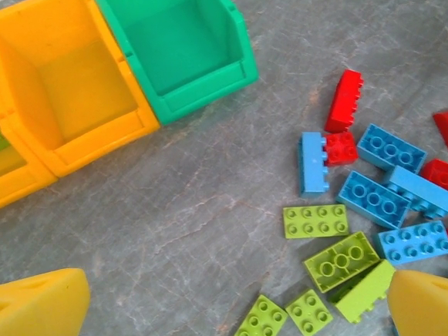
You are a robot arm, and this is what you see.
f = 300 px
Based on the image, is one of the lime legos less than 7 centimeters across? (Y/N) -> Y
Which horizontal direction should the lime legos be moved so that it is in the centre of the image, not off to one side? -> left
